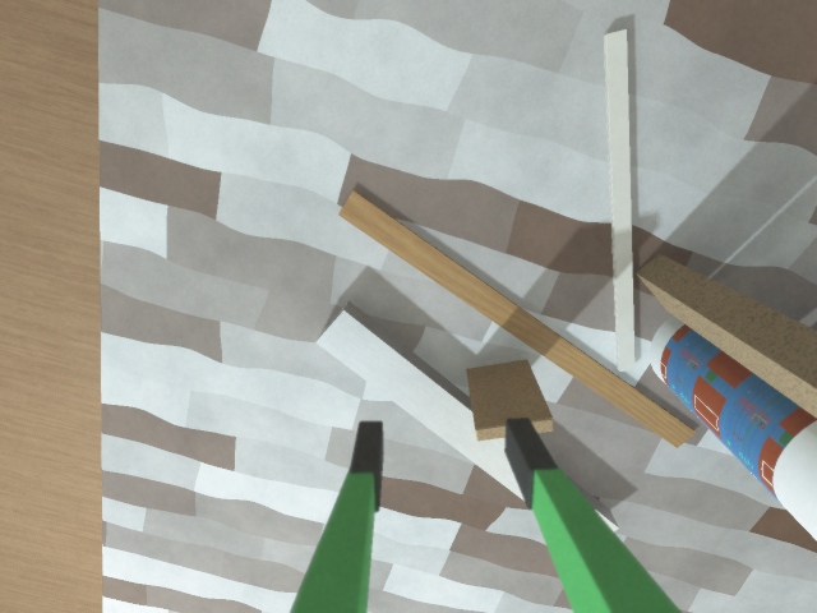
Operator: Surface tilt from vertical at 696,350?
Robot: about 0 degrees
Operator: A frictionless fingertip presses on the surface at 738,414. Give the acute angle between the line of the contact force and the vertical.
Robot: about 90 degrees
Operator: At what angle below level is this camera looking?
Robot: about 69 degrees
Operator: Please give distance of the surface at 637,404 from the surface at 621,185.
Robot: about 0.154 meters
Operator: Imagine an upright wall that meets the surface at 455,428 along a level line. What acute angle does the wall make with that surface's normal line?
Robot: about 0 degrees
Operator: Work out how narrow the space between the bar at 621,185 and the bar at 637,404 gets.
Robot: about 0.004 meters
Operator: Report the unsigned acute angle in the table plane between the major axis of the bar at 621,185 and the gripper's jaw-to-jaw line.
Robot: about 79 degrees
